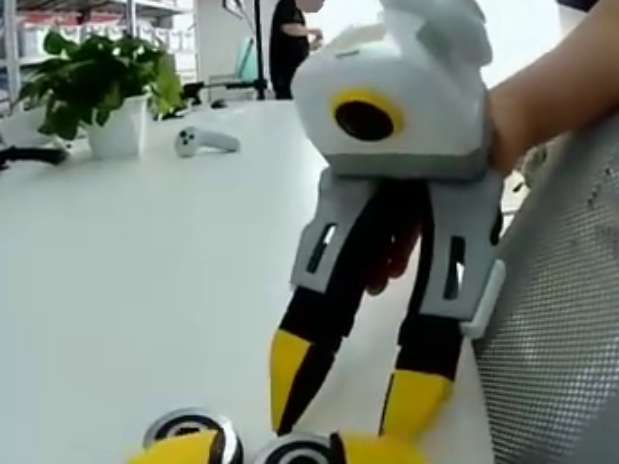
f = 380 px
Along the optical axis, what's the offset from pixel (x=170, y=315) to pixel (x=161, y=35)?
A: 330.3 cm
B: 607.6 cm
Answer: A
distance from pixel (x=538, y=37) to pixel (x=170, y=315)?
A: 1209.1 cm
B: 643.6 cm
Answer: B
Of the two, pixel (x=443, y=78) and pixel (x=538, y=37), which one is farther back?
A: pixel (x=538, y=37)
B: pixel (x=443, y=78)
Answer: A
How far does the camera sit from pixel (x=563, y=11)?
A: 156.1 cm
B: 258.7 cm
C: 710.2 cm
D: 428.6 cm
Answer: D
